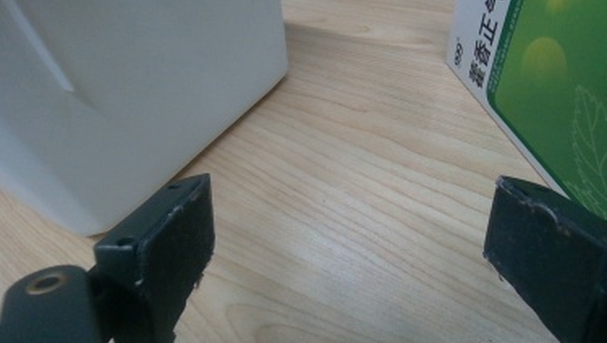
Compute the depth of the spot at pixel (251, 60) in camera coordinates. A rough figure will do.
Around 0.19 m
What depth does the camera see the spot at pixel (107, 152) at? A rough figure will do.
Around 0.14 m
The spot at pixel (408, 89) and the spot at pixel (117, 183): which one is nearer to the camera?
The spot at pixel (117, 183)
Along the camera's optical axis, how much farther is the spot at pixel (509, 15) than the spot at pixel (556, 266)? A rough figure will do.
Around 0.09 m
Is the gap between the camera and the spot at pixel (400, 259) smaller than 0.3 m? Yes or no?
Yes
